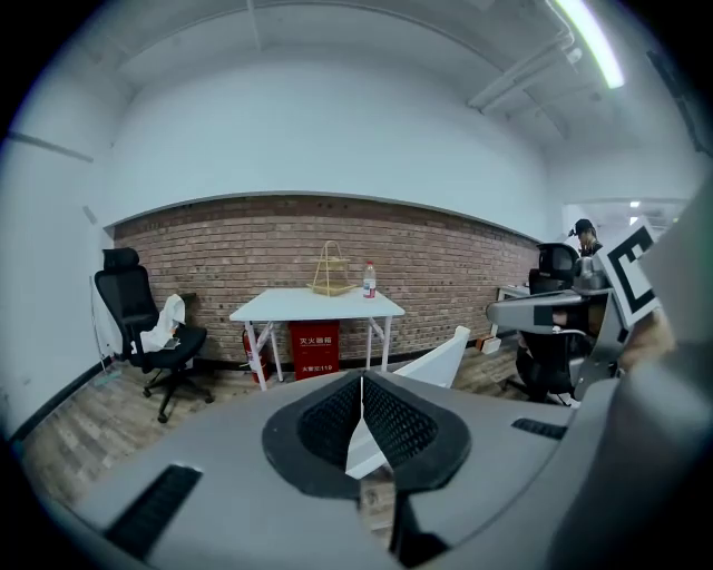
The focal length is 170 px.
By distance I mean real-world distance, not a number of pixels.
pixel (319, 198) → pixel (230, 190) length ... 63.0 cm
3D distance between pixel (402, 176) and pixel (212, 308) ... 181.7 cm
pixel of the desk ... (318, 304)
red box pixel ... (314, 346)
